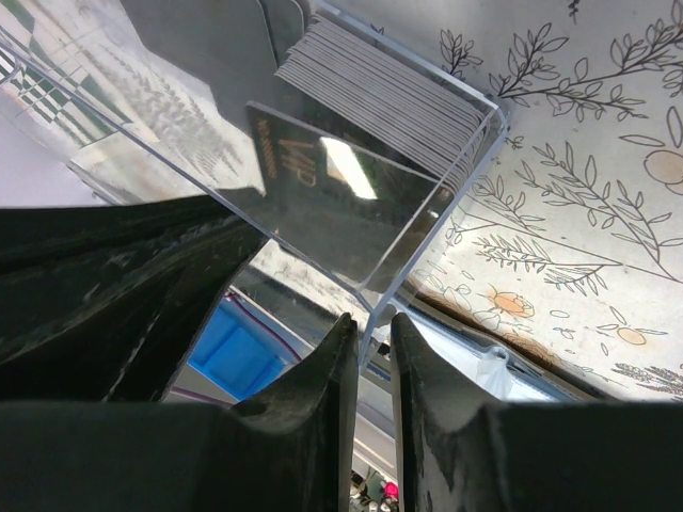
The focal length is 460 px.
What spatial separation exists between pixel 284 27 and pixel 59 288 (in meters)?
0.095

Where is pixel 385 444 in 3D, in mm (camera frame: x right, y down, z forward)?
(70, 296, 717)

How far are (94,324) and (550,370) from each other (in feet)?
0.617

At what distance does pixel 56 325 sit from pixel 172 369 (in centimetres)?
5.6

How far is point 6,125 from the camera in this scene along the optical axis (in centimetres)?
66.8

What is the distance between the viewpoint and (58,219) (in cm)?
11.6

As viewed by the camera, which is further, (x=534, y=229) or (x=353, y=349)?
(x=534, y=229)

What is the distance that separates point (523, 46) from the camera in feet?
0.317

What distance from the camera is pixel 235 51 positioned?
16.7 cm

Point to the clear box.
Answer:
(390, 203)

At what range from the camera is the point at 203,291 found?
15.1 cm

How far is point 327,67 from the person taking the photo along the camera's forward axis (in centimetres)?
11.7

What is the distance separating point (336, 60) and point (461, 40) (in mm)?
31

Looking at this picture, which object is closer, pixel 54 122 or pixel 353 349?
pixel 353 349

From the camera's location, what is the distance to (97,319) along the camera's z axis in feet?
0.399

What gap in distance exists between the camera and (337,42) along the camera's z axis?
11.9 cm

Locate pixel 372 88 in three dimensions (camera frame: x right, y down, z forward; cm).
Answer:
(0.8, -4.2, 11.4)
